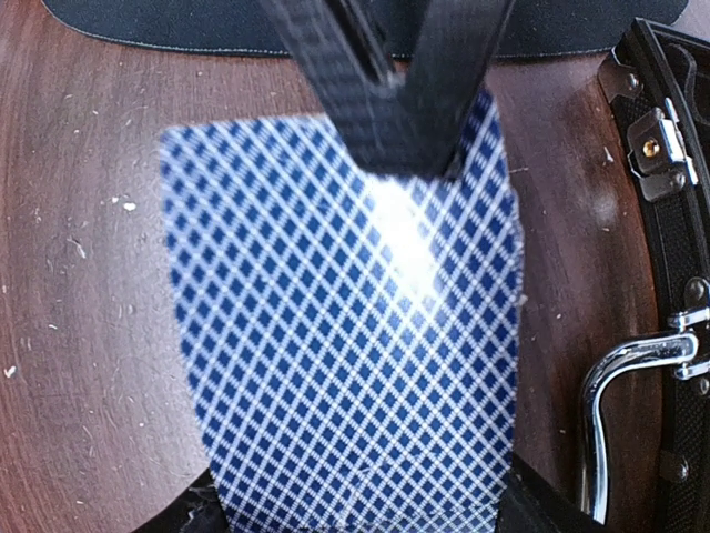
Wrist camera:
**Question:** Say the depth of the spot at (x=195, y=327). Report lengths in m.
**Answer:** Close to 0.062 m.

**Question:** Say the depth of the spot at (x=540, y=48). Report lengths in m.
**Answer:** Close to 0.111 m.

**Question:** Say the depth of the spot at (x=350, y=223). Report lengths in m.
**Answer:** Close to 0.062 m.

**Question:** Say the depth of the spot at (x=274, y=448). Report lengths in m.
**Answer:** Close to 0.065 m.

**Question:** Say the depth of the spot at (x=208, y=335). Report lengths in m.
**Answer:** Close to 0.062 m.

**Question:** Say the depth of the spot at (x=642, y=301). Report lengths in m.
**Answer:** Close to 0.101 m.

